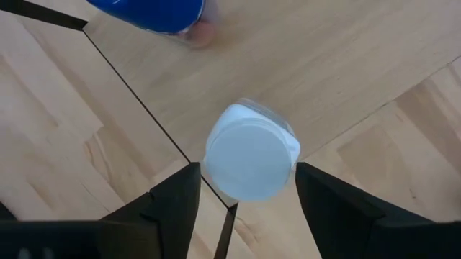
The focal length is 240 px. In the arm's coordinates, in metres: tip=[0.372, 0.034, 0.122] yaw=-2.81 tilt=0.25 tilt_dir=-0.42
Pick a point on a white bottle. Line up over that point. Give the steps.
White bottle: at (253, 148)
Where the gripper would land: (251, 170)
Offset right in the picture ≈ 0.000 m
Offset up in the picture ≈ 0.010 m
Picture right, in the arm's axes = (cos(yaw), sin(yaw)) = (cos(-2.81), sin(-2.81)) = (-0.946, -0.326)
Picture up, in the arm's axes = (-sin(yaw), cos(yaw)) = (0.326, -0.946)
Move = offset right × picture right + offset up × picture up = 0.000 × (-0.946, -0.326) + 0.010 × (0.326, -0.946) = (0.003, -0.009) m
Target = tip + move = (0.372, 0.034) + (0.003, -0.009) = (0.375, 0.025) m
Distance to move = √(0.003² + (-0.009)²) = 0.009 m
Lined up before moving (within 0.02 m)? 0.009 < 0.02, so yes
